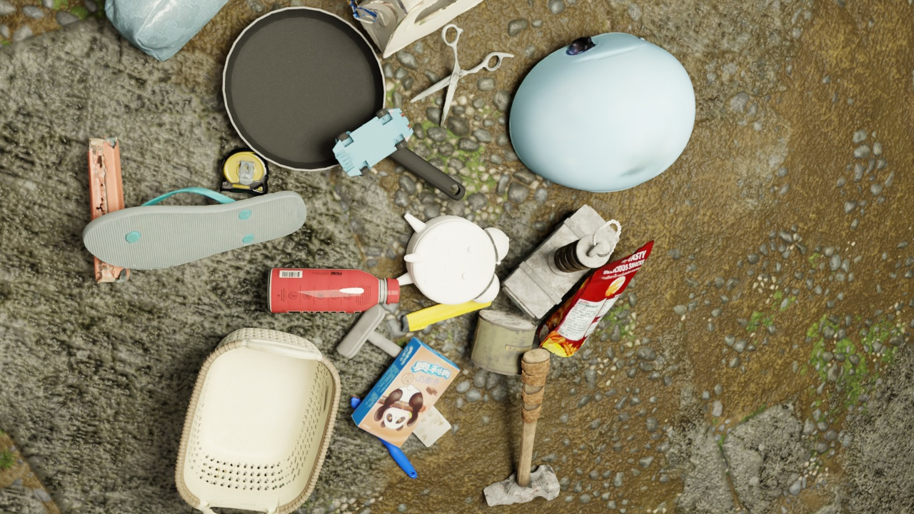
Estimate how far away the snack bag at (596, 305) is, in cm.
98.0
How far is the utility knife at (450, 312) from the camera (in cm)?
99.7
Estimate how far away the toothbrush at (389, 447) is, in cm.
101.6
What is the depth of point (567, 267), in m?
0.828
